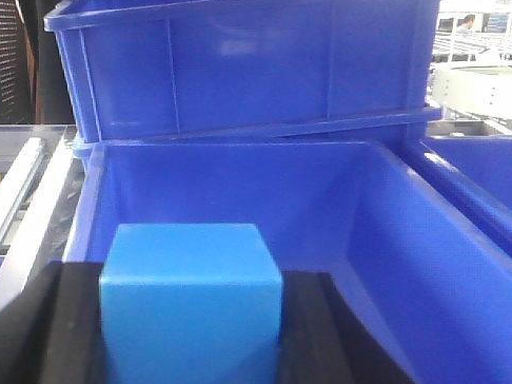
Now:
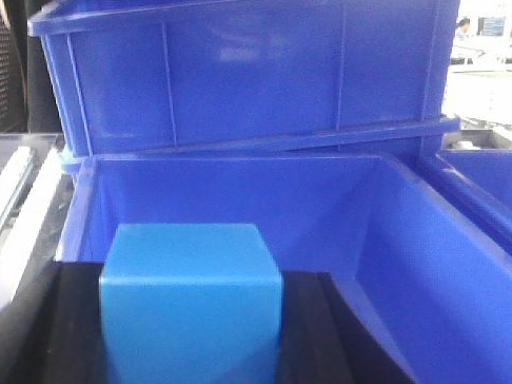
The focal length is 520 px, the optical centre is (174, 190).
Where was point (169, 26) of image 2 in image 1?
[173, 22]
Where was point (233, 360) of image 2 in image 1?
moved
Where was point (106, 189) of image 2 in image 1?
[115, 172]
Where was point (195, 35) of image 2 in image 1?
[197, 30]
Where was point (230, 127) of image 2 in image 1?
[229, 115]
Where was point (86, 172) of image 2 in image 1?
[97, 156]
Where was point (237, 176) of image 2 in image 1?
[235, 161]
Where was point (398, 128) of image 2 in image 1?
[385, 116]
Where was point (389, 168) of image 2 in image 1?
[375, 153]
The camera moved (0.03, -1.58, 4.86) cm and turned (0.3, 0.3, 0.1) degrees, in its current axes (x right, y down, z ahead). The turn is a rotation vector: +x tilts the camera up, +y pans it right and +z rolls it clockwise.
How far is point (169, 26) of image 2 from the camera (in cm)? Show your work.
Match in image 1: (173, 22)
Lens distortion: small
Without the rotation = (173, 22) rotated by (-0.3, -0.3, -0.1) degrees = (170, 25)
Parallax in x = 170 - 169 = 1 px, too small to triangulate
Depth ~ 52.3 cm
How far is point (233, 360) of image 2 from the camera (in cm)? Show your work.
Match in image 1: it moved, so can't triangulate
Depth ~ 10.4 cm
